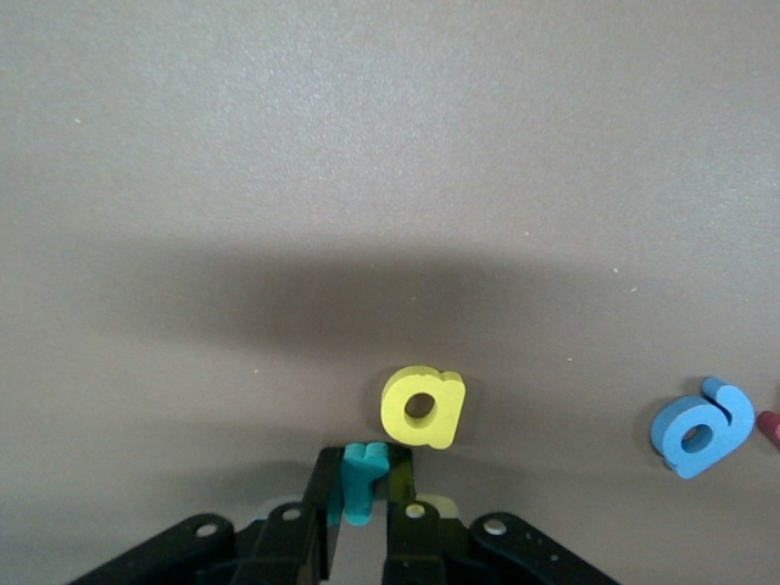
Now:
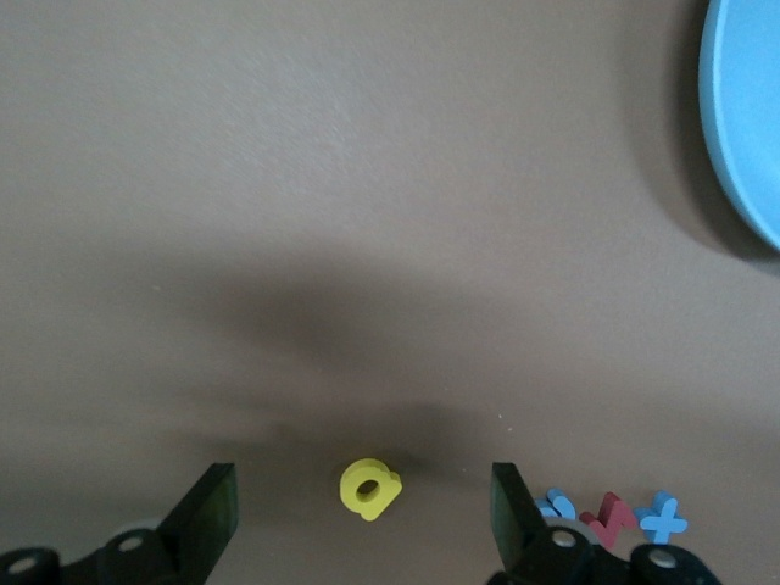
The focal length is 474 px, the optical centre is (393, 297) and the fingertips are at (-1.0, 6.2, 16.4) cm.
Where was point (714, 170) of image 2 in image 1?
out of view
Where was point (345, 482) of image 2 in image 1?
[384, 404]
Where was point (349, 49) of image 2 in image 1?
out of view
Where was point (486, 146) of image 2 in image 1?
out of view
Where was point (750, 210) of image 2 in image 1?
out of view
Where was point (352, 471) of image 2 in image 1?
[389, 387]
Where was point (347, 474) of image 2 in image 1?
[385, 394]
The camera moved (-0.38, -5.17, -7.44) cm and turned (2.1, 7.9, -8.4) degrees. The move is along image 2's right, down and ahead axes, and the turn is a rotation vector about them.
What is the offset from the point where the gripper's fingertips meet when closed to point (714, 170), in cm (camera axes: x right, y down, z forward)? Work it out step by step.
In image 1: out of view, so can't triangulate
Depth by eye: about 20.6 cm
Right of the camera: about 14.1 cm
Down from the camera: about -5.6 cm
From the fingertips = (right, down, depth) - fingertips = (14.1, -5.6, 20.6) - (-1.0, 6.2, 16.4) = (15.1, -11.8, 4.2) cm
Between the fingers? no
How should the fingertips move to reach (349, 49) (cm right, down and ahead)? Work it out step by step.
In image 1: out of view, so can't triangulate
Depth by eye: about 18.5 cm
Right of the camera = (x - centre x) * depth / focal length = (349 - 393) * 18.5 / 474 = -1.7 cm
Down from the camera = (y - centre y) * depth / focal length = (49 - 297) * 18.5 / 474 = -9.7 cm
From the fingertips = (right, down, depth) - fingertips = (-1.7, -9.7, 18.5) - (-1.0, 6.2, 16.4) = (-0.7, -15.9, 2.1) cm
Between the fingers? no
